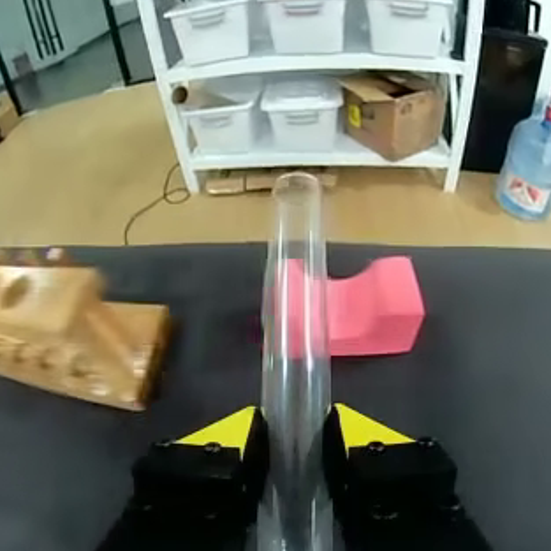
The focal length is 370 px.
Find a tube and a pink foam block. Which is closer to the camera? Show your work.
Tube: pixel (293, 523), depth ~ 9.0 cm
Pink foam block: pixel (375, 308), depth ~ 19.0 cm
Compare the depths: 9.0 < 19.0
Closer: tube
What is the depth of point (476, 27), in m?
0.957
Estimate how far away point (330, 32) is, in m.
1.043
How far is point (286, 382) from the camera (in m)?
0.110
